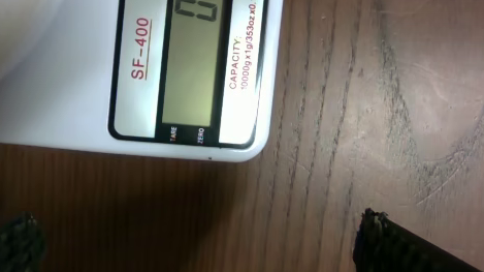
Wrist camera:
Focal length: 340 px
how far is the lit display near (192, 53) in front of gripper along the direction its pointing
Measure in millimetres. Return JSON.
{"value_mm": 55}
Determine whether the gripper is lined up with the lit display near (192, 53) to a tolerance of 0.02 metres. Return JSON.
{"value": false}
